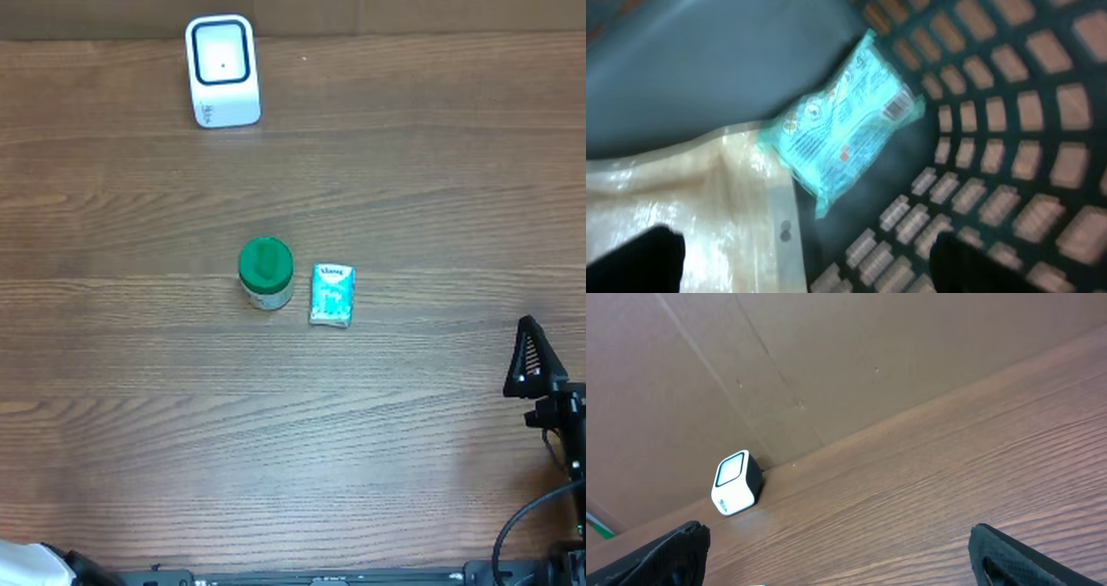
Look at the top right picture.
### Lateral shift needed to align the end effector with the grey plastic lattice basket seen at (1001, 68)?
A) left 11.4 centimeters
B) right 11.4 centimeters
B

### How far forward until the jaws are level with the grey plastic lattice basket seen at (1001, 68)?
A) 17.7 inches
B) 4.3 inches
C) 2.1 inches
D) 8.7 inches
B

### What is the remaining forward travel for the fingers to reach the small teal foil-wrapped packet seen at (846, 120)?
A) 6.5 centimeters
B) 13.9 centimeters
B

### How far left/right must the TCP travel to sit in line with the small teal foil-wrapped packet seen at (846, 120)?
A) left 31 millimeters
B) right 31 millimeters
B

